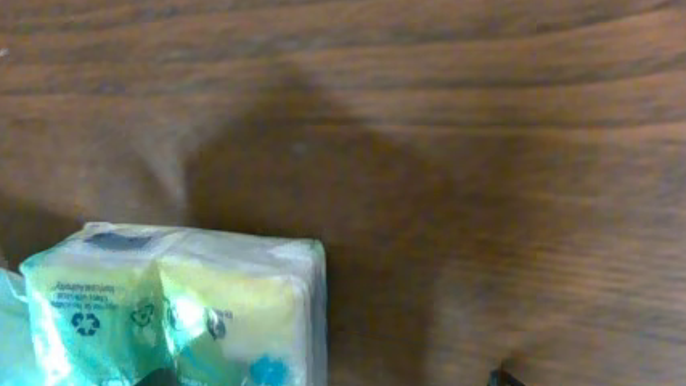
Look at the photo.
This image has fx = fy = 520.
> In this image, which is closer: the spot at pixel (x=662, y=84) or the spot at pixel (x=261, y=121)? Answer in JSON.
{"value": "spot at pixel (x=662, y=84)"}
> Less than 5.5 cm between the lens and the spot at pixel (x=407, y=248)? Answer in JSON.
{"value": false}
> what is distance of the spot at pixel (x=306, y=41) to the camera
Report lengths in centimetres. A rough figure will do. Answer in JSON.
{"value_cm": 10}
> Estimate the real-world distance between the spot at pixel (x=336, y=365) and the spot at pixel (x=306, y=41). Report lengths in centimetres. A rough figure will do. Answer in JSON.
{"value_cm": 7}
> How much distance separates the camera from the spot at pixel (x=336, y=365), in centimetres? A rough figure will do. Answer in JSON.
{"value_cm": 11}
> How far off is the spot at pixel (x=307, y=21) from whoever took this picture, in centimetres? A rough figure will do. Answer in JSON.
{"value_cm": 9}
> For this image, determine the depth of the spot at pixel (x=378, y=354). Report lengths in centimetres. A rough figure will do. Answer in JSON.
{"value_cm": 11}
